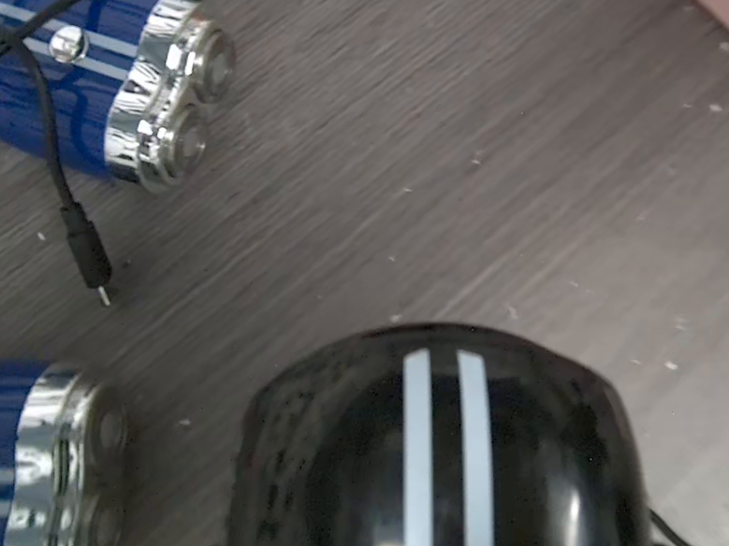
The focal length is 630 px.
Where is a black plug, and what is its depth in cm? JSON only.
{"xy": [82, 236], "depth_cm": 17.6}
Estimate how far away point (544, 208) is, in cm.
20.2
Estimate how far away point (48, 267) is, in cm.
19.2
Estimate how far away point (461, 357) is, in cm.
7.4
